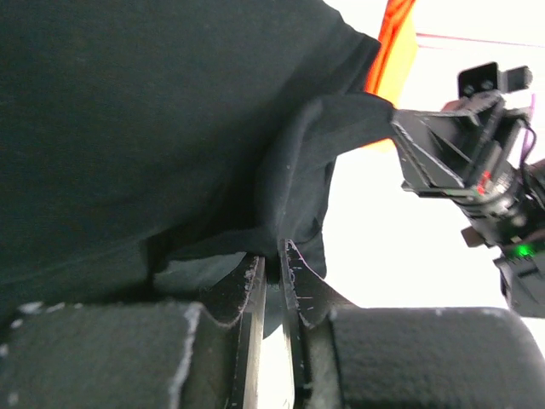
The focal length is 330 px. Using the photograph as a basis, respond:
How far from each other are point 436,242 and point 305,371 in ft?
2.357

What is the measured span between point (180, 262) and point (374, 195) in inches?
24.87

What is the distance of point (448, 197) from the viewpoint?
27.9cm

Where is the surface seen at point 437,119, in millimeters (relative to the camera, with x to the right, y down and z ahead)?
(131, -67, 264)

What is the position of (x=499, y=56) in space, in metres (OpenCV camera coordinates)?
(0.405, -0.263, 0.592)

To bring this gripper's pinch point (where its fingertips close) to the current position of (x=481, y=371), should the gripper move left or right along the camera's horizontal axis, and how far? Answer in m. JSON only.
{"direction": "right", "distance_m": 0.021}

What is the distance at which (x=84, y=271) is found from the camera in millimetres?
117

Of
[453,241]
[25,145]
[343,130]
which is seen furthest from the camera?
[453,241]

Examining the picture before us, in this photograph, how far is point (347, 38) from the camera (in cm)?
27.9

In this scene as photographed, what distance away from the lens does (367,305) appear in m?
0.766

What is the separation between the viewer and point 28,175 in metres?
0.091

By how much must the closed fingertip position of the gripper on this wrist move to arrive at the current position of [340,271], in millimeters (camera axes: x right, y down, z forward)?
(154, 137, 608)

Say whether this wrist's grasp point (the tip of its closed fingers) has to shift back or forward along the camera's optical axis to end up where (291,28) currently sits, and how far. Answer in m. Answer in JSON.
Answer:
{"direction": "forward", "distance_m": 0.047}

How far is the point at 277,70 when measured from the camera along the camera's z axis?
0.640 feet

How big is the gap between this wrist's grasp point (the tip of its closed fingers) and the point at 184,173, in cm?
5.0

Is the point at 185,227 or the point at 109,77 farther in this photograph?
the point at 185,227

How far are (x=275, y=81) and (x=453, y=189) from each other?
0.171 m

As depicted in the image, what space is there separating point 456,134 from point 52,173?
28.0 centimetres

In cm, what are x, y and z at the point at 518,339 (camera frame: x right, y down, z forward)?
(2.4, 1.3, 3.2)

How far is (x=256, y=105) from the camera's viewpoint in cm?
18.5

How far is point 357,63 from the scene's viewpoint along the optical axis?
0.308 m

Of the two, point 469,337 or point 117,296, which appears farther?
point 117,296

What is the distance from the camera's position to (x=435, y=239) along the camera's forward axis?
0.689 m

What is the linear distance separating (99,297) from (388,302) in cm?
73.3

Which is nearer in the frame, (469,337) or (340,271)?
(469,337)

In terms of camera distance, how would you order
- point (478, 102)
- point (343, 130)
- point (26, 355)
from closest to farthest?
point (26, 355), point (343, 130), point (478, 102)

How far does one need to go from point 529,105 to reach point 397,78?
9.78 inches
